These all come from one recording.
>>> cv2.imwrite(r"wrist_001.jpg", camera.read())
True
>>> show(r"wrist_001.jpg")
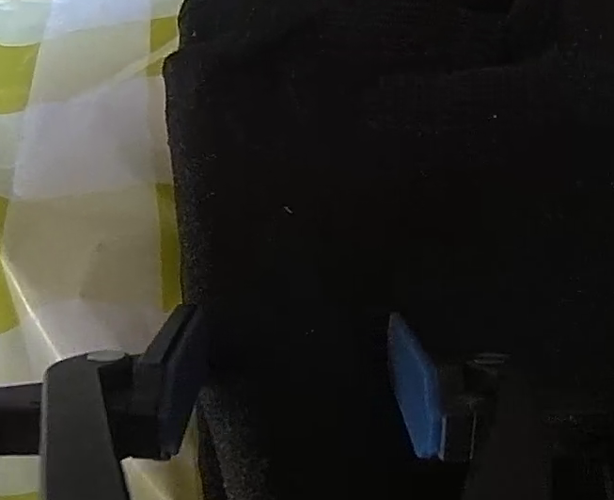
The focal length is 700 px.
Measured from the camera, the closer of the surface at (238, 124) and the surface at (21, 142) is the surface at (238, 124).
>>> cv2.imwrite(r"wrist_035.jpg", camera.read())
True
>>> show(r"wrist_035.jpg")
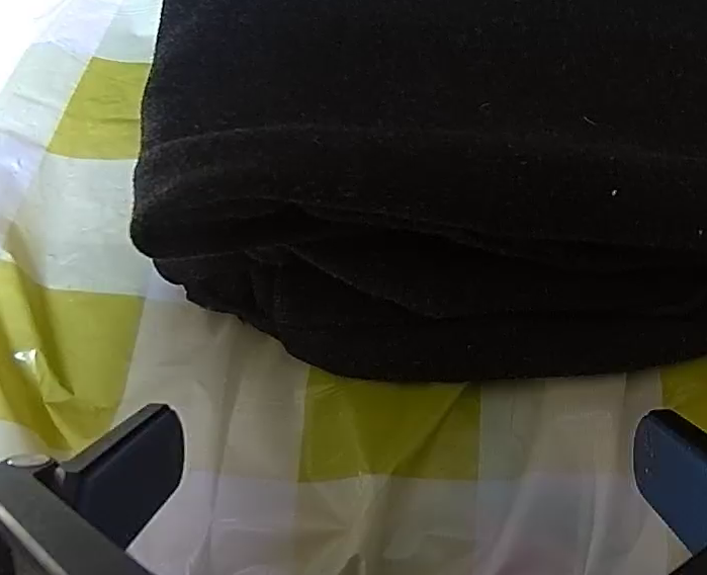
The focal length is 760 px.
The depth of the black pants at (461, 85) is 187 mm.
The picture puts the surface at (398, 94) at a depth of 185 mm.
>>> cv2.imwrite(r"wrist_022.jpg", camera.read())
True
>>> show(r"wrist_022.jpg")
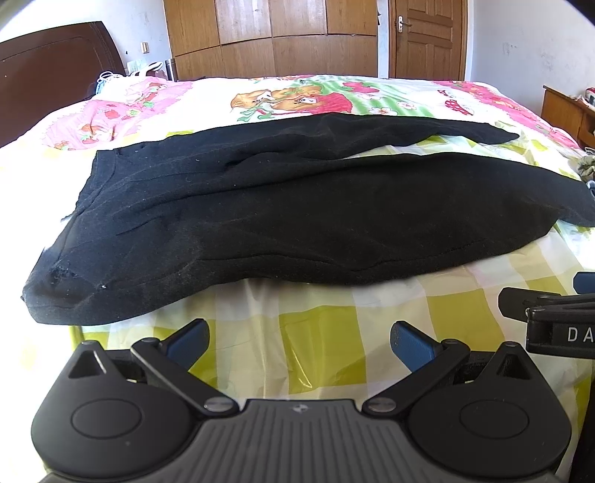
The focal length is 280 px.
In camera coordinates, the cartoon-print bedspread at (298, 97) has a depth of 663 mm.
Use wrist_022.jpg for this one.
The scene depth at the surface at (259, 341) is 167 mm.
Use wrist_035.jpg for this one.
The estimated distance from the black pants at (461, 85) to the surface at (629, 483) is 112 mm.
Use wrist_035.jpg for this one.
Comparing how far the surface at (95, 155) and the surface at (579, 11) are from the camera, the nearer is the surface at (579, 11).
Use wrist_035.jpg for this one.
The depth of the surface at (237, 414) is 212 mm.
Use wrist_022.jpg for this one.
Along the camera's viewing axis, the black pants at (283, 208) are 247 mm out.
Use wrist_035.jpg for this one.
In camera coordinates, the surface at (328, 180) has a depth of 162 mm.
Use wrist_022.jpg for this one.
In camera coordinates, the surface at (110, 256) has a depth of 212 mm.
